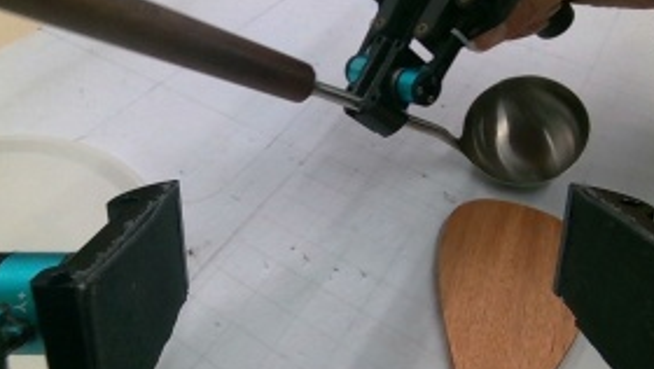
In camera coordinates, the wooden spatula at pixel (503, 316) has a depth of 0.236 meters.
The spot at (363, 351) and the wooden spatula at pixel (503, 316) sit about 0.068 meters from each other.
The photo places the spot at (363, 351) at a depth of 0.229 meters.
From the spot at (515, 211) to the spot at (288, 246) it is 0.125 meters.
The spot at (489, 276) lies at a distance from the spot at (202, 227) of about 0.150 meters.
Compared with the spot at (589, 206), the spot at (202, 227) is farther from the lens by 0.179 meters.
Seen from the camera, the spot at (515, 211) lies at a depth of 0.278 meters.
